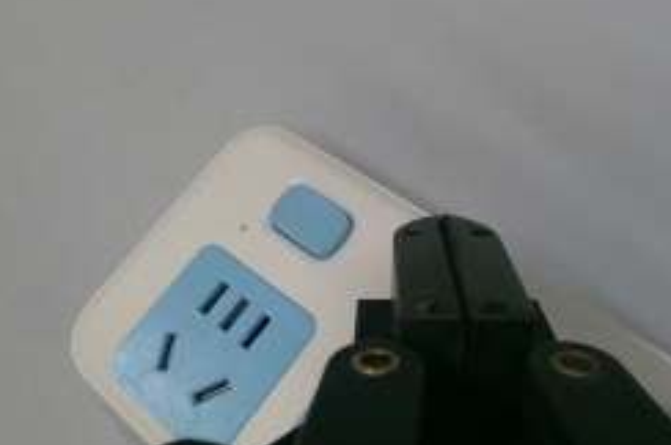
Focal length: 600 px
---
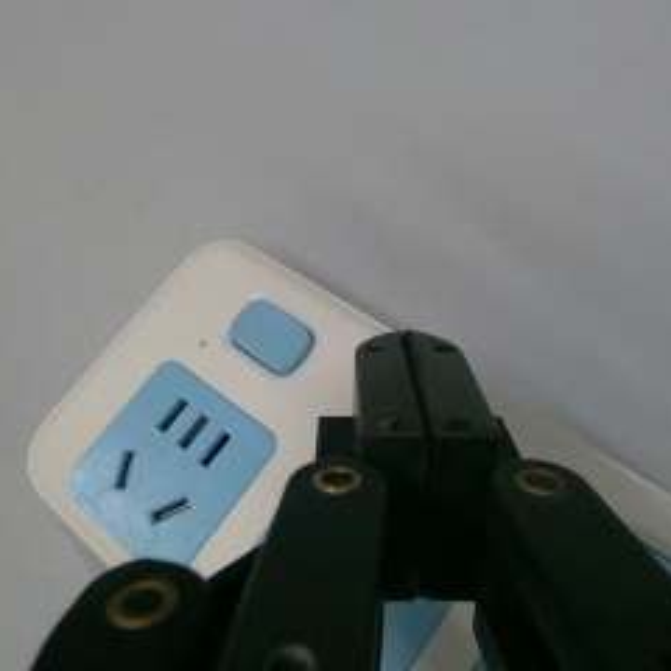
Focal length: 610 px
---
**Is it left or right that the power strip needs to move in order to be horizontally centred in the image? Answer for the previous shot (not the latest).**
right

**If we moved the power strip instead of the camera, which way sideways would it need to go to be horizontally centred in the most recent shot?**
right

